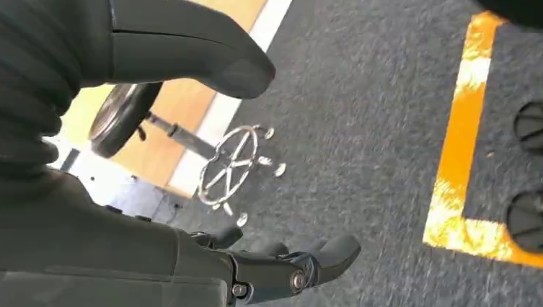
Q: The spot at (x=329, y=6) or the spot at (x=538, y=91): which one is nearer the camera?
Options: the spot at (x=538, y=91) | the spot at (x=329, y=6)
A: the spot at (x=538, y=91)
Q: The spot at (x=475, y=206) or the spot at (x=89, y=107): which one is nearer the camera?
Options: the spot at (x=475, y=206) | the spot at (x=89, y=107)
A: the spot at (x=475, y=206)
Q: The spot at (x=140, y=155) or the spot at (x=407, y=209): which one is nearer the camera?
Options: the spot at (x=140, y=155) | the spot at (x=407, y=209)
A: the spot at (x=407, y=209)
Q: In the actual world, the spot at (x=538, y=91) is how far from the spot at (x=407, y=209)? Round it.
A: 1 foot.
